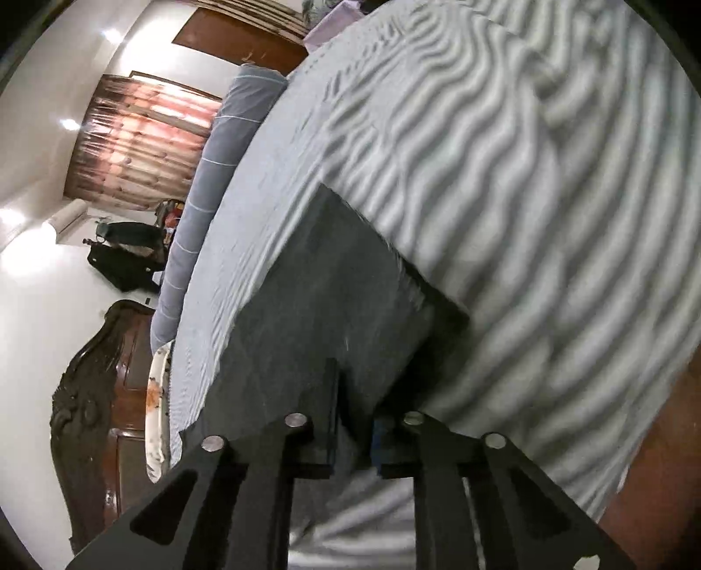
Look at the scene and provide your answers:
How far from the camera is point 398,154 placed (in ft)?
0.506

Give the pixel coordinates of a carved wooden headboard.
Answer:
(97, 377)

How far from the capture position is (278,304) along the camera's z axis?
0.654 ft

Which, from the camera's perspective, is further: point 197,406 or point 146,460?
point 146,460

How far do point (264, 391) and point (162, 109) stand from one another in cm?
384.9

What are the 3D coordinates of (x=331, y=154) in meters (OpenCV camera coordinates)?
(-0.018, -0.134, 0.227)

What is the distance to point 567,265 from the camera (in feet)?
0.249

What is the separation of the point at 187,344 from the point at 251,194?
45.7cm

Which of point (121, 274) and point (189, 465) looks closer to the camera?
point (189, 465)

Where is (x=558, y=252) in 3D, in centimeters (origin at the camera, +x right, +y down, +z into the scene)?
(7.9, -1.7, 7.9)

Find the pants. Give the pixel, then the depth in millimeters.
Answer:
(324, 298), 157 millimeters

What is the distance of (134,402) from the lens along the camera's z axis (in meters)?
1.182

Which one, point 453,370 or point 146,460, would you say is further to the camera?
point 146,460

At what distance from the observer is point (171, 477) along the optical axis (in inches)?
1.87

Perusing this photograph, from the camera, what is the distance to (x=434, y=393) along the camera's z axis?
105 mm

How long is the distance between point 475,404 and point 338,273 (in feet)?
0.328

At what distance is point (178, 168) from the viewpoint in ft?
8.943

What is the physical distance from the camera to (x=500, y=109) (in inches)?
3.88

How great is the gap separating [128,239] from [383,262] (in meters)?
2.825
